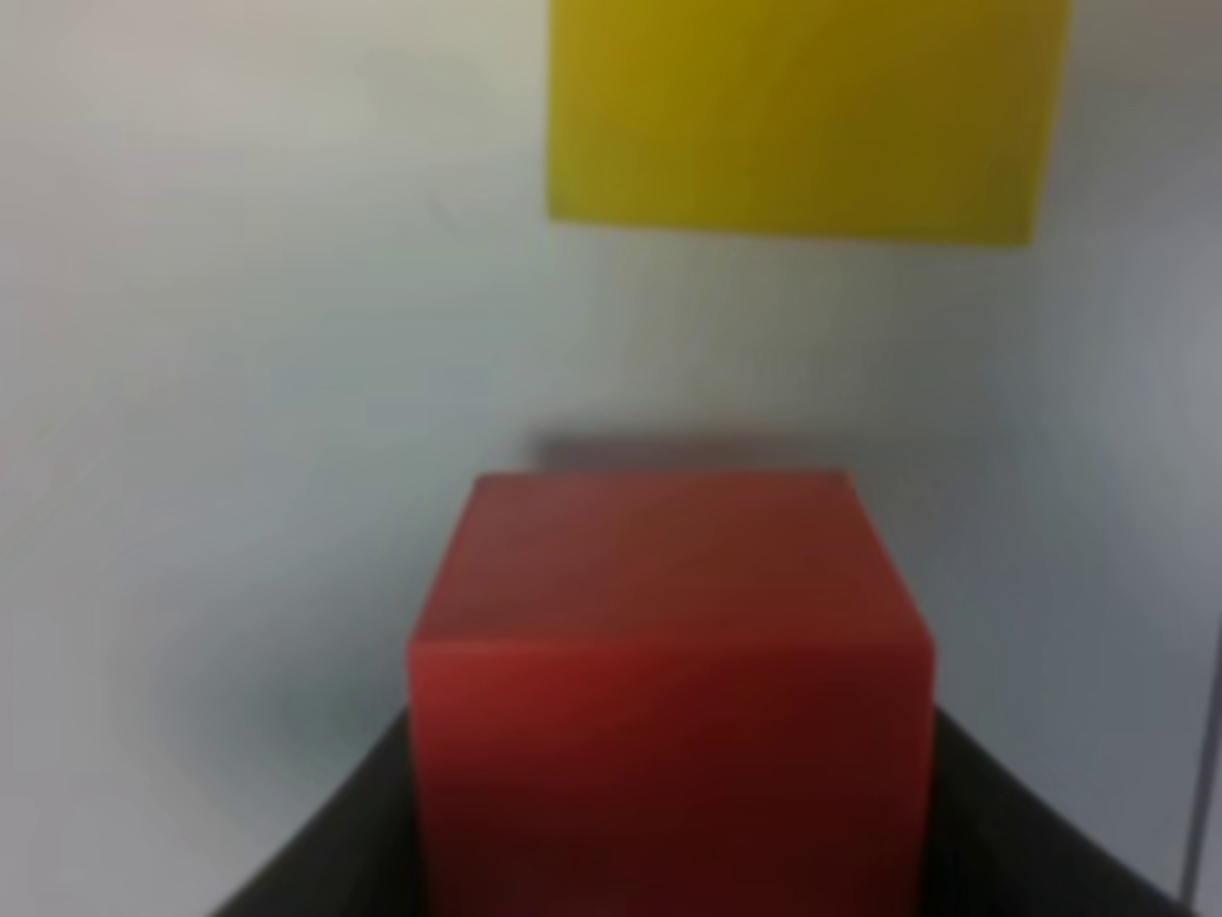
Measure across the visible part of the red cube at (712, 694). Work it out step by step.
Real size ≈ 4.3 cm
Edge pixels: (411, 694), (930, 694)
Apparent size = 930 - 411 = 519 px
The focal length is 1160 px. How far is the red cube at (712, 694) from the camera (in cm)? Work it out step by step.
Distance = focal length * real size / apparent size = 1160 * 4.3 / 519 = 9.6 cm
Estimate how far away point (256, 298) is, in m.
0.128
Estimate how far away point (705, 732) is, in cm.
9.8
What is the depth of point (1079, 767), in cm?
15.6
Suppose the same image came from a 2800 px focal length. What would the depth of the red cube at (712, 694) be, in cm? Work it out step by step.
Distance = focal length * real size / apparent size = 2800 * 4.3 / 519 = 23.2 cm
